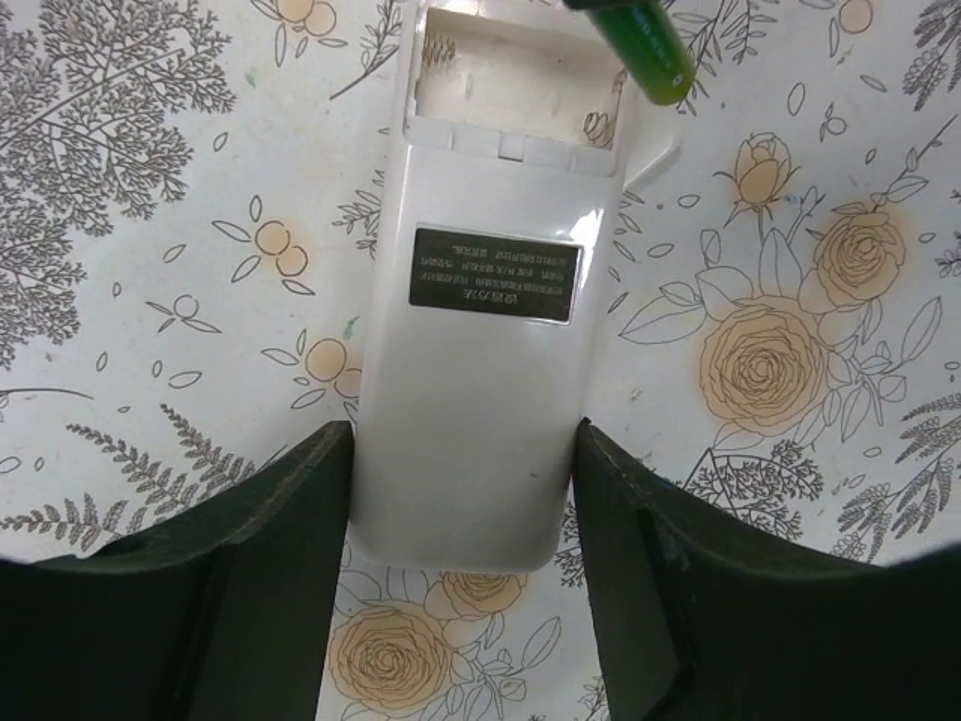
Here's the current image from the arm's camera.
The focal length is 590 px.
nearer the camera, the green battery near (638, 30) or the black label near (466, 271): The green battery
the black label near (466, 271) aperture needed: 0.017 metres
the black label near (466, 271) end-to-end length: 0.037 metres
